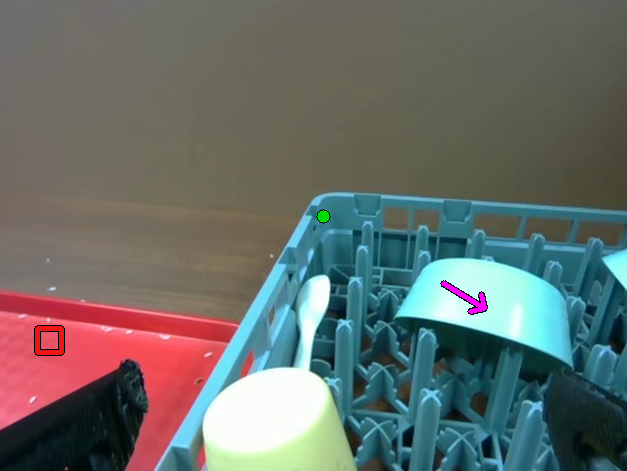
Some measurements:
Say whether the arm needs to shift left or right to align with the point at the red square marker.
left

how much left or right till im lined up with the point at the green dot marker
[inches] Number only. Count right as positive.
-1.0

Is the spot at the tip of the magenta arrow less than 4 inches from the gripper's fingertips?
No

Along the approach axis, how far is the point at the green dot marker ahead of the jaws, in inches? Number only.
13.2

